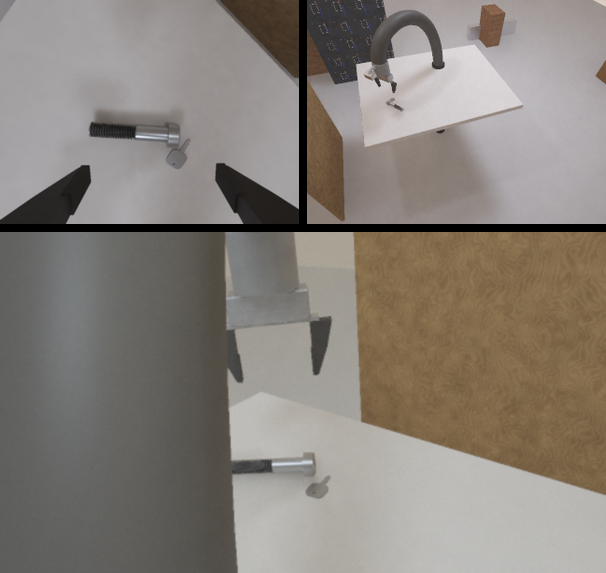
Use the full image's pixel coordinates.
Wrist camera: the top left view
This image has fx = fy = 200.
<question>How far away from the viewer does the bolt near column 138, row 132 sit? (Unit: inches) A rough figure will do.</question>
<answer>10</answer>
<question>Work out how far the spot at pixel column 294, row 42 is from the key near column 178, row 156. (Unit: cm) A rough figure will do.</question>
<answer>77</answer>
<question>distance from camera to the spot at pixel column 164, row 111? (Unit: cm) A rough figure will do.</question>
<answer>27</answer>
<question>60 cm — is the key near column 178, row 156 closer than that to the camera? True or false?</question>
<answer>True</answer>
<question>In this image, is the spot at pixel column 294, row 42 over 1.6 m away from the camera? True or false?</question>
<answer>False</answer>
